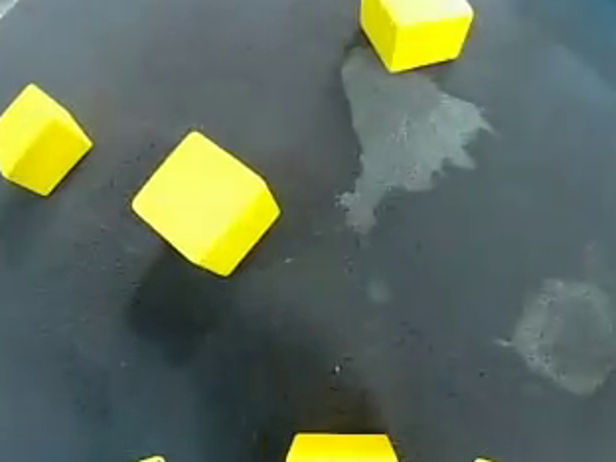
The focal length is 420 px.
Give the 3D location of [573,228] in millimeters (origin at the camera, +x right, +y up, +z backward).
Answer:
(99, 6, -134)

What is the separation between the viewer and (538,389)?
121 millimetres

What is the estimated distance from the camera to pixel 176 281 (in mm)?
140

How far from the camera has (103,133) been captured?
0.517ft

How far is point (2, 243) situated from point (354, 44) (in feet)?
0.565

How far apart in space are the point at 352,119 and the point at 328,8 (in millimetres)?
59

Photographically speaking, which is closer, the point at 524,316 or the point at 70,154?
the point at 524,316

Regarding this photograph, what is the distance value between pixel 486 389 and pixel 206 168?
114 millimetres

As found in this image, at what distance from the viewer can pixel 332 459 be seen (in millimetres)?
95

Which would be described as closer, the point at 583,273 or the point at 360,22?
the point at 583,273

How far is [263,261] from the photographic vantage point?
13.9 centimetres

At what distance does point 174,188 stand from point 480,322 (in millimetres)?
106

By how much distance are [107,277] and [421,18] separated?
0.472ft

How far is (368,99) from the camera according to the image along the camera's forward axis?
0.151 meters

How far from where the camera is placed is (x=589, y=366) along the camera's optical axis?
12.1 centimetres

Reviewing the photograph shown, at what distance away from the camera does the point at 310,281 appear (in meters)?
0.136

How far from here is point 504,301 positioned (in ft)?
0.425

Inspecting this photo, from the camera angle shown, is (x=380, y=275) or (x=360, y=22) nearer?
(x=380, y=275)

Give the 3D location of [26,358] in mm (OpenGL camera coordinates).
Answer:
(-117, -46, -137)

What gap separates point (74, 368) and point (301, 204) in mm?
106

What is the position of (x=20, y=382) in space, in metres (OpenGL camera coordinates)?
(-0.121, -0.056, -0.135)
